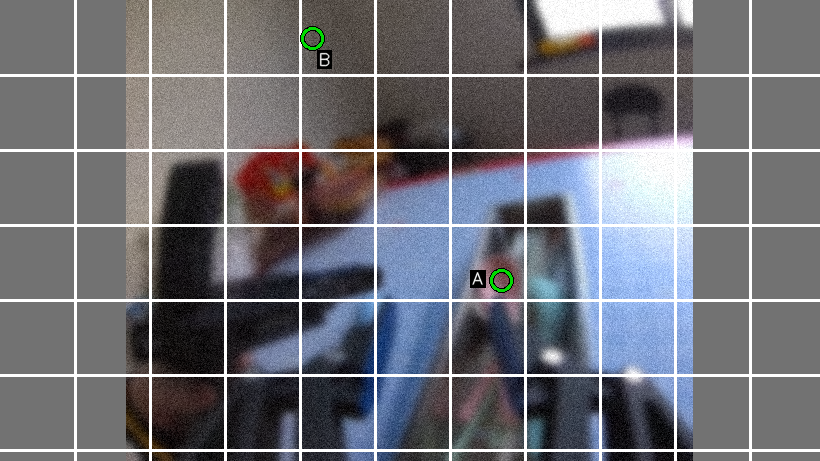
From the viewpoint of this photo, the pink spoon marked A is 23.1 centimetres away.
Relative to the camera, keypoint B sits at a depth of 107.6 centimetres.
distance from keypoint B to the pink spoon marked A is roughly 139.4 centimetres
